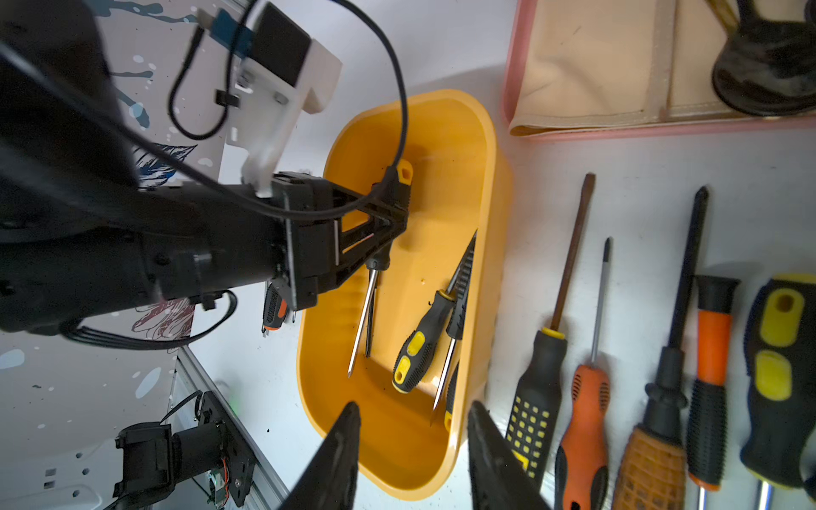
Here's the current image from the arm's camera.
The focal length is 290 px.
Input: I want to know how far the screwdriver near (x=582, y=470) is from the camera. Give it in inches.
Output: 6.2
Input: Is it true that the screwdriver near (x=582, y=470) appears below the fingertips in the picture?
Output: yes
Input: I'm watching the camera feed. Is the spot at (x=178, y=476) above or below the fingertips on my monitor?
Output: below
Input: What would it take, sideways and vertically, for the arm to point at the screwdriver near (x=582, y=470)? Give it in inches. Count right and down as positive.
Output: [3.7, 3.2]
